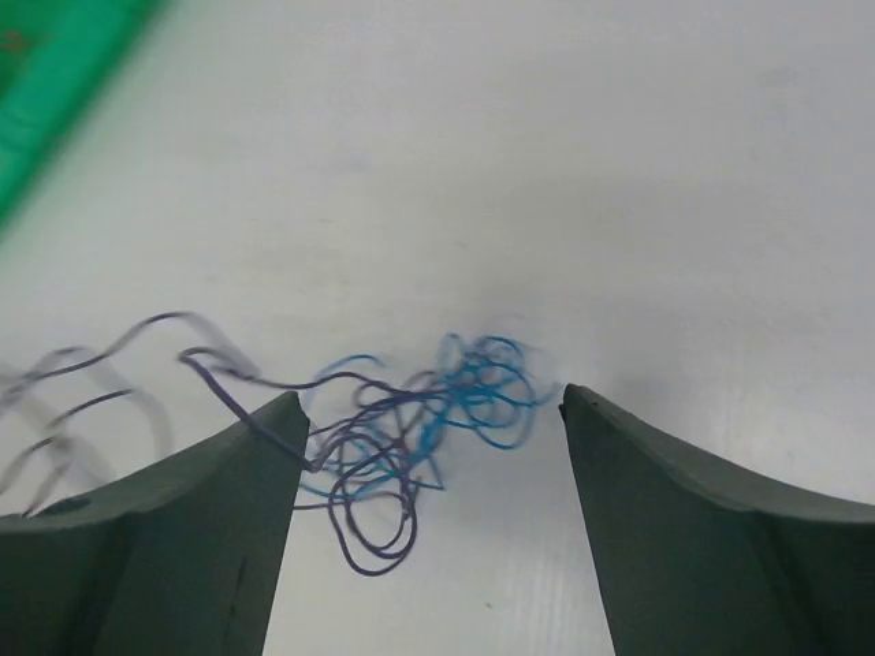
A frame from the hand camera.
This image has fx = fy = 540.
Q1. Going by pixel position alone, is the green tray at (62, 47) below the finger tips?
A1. No.

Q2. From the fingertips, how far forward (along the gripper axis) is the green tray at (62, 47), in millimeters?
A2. About 279 millimeters along the axis.

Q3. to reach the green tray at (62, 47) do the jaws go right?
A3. no

